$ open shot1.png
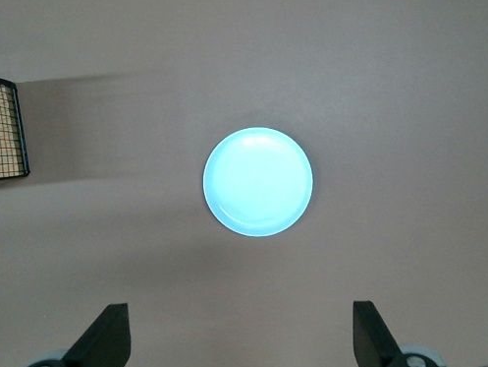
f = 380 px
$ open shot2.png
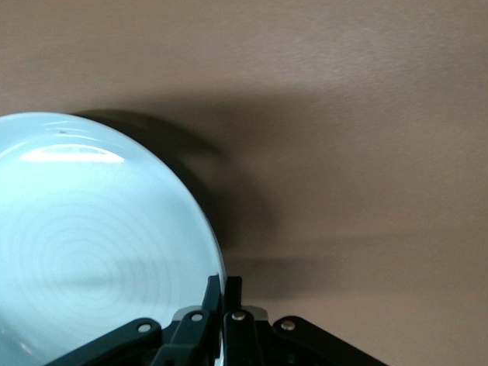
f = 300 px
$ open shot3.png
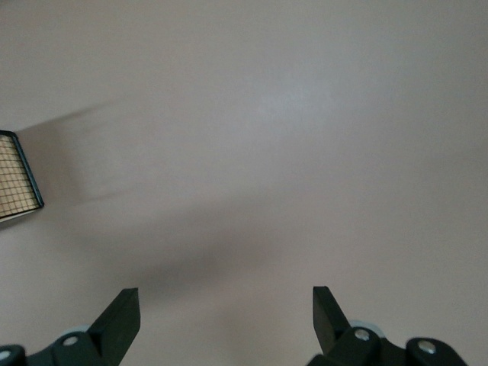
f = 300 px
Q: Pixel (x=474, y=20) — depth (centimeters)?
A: 52.5
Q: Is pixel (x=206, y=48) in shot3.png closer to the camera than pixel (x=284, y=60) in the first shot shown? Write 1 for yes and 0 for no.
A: 1
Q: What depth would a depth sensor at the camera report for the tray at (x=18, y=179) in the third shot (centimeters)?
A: 55.2
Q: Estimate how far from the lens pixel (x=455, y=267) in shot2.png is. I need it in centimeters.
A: 15.9
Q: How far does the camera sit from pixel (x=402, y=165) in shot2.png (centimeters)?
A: 14.6
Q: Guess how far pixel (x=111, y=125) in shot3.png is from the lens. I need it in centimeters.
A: 56.6
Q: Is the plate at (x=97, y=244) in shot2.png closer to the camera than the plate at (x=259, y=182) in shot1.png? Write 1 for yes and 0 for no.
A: 1
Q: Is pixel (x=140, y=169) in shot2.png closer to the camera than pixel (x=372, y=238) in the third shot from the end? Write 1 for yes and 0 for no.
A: 1
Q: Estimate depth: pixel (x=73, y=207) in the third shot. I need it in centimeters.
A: 58.9
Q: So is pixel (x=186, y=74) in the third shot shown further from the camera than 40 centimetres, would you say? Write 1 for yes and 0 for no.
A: 1
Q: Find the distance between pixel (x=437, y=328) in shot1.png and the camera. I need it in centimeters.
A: 68.2
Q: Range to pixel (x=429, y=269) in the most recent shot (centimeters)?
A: 58.7
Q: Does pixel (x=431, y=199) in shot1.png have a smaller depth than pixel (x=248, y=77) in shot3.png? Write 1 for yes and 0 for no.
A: 0
